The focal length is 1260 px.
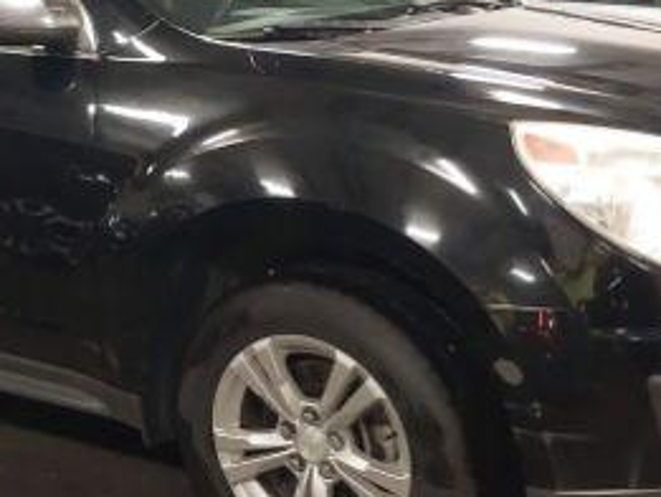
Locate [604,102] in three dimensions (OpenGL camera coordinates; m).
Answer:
(0.50, 0.27, -2.43)

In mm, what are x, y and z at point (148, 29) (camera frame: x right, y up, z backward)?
(-398, 478, -2731)

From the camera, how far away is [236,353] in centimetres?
261

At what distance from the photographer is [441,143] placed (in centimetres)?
238

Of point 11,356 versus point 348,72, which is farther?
point 11,356

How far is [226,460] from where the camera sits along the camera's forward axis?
8.82ft

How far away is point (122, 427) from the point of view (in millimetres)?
3648

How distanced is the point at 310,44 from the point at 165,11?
35cm

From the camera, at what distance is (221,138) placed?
2.56 m

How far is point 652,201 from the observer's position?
2327 mm

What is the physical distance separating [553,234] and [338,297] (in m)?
0.44

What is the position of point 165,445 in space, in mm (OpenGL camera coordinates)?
(-460, -549, -3500)

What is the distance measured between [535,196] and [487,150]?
0.41 feet

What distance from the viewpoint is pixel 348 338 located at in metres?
2.47

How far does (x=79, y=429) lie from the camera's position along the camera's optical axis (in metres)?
3.60

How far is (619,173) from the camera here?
233cm

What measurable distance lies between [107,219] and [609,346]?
1.08 metres

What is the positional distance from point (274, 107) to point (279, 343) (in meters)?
0.47

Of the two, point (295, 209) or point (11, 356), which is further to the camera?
point (11, 356)

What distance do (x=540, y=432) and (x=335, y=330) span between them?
429 millimetres
